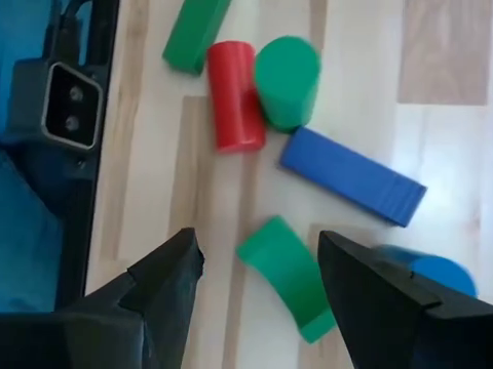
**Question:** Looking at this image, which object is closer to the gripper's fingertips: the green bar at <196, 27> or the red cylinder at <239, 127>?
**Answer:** the red cylinder

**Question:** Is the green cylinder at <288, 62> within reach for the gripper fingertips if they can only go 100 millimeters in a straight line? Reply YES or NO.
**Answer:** YES

